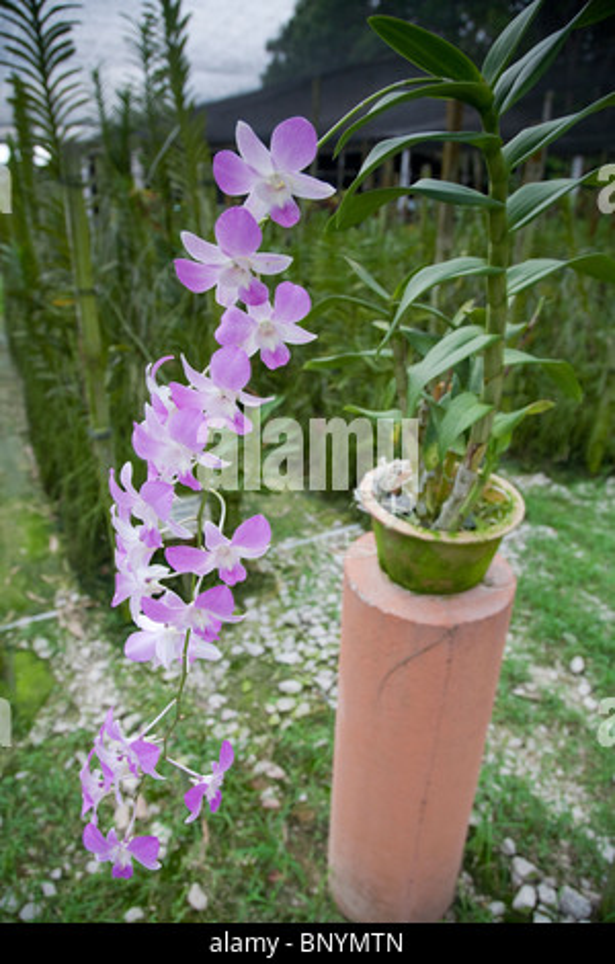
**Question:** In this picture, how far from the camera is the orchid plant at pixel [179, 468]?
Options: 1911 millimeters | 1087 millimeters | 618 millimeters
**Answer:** 618 millimeters

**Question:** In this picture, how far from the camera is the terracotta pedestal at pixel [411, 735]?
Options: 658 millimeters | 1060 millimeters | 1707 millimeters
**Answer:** 1060 millimeters

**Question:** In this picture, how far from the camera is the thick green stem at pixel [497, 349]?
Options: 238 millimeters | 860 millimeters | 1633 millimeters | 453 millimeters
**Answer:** 860 millimeters

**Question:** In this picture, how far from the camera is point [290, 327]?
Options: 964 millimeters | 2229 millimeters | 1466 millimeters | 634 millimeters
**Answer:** 634 millimeters

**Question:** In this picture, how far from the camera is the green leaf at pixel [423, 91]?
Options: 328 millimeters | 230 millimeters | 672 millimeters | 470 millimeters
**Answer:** 672 millimeters

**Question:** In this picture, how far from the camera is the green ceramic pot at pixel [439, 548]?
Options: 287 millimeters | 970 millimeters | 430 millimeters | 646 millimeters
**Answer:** 970 millimeters

